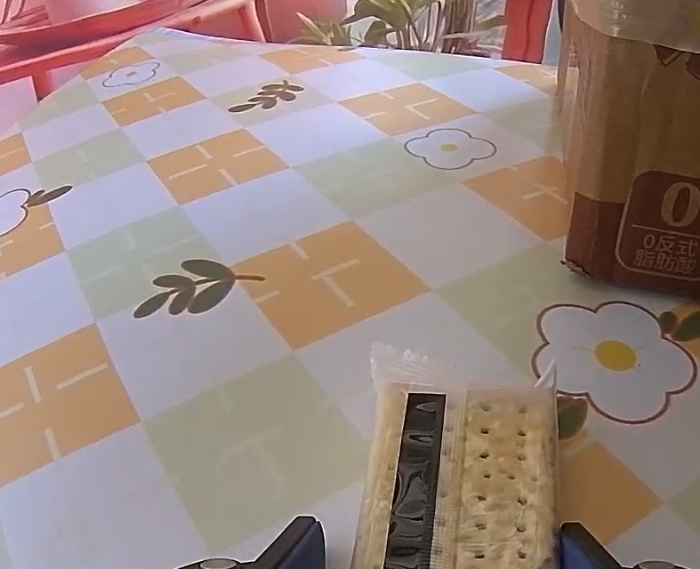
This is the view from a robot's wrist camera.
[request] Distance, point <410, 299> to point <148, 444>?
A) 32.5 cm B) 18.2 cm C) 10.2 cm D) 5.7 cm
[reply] C) 10.2 cm
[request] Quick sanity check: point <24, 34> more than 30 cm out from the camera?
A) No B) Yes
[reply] B) Yes
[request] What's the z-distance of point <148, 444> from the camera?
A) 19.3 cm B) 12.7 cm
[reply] A) 19.3 cm
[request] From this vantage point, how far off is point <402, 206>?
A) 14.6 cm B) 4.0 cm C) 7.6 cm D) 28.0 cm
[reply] D) 28.0 cm
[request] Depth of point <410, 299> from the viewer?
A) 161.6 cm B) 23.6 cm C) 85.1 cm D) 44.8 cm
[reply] B) 23.6 cm
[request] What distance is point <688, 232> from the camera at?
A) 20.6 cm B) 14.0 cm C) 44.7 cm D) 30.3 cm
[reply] A) 20.6 cm
